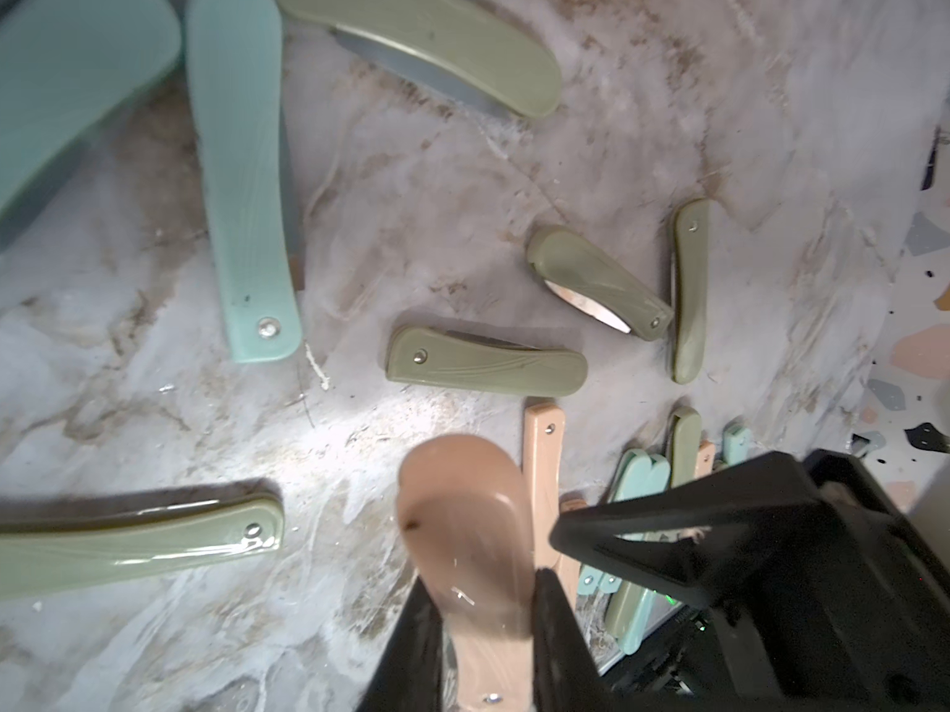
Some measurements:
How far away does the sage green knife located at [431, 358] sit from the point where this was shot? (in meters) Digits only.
0.163
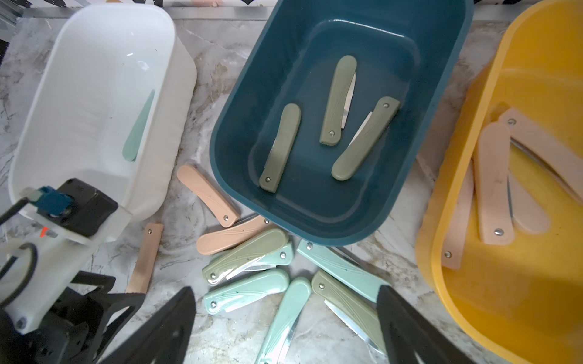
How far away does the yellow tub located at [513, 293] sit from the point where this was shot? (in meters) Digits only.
0.175
